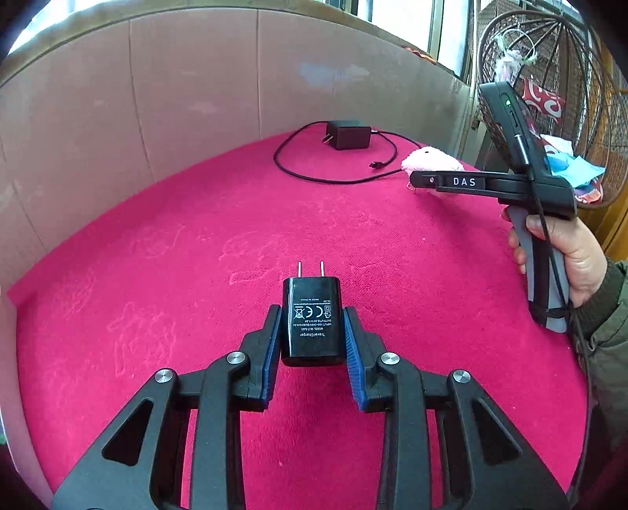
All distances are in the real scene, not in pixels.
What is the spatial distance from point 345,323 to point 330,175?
9.12 inches

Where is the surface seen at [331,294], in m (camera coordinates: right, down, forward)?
(0.010, 0.018, 0.116)

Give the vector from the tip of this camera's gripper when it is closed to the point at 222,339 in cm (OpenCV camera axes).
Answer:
(-5.7, 1.9, 1.4)

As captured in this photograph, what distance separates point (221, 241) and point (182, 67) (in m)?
0.25

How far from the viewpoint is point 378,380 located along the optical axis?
0.07 meters

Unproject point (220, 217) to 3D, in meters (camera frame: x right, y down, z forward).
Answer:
(-0.091, -0.041, 0.230)

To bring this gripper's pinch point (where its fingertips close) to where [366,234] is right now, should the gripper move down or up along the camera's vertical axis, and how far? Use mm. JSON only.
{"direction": "up", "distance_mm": 56}

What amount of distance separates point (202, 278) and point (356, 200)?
0.582 feet

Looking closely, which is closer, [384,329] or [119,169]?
[384,329]

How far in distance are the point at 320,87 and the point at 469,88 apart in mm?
1819

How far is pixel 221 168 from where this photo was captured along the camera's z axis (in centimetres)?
30.6

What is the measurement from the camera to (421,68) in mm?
644

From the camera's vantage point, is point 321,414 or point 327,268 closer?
point 321,414

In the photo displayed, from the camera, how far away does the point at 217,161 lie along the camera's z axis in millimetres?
323

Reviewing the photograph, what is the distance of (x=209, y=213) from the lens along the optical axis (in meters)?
0.23

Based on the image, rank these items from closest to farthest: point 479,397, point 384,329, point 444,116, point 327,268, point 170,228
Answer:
point 479,397 < point 384,329 < point 327,268 < point 170,228 < point 444,116

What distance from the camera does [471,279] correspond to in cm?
18.9

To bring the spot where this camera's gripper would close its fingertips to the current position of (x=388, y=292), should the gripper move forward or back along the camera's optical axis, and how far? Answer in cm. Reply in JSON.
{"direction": "forward", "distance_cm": 4.6}

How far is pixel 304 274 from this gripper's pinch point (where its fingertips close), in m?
0.06

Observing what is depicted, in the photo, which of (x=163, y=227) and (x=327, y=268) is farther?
(x=163, y=227)

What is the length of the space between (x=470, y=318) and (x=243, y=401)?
7.01 inches

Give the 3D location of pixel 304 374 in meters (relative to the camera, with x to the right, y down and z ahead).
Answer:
(-0.004, 0.069, 0.133)

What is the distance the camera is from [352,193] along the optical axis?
0.886 feet

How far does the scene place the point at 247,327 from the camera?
152 millimetres

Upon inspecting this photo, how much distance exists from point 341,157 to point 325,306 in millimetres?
288

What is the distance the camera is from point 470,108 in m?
1.34

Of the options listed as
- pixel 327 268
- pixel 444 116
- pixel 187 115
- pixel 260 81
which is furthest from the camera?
pixel 444 116
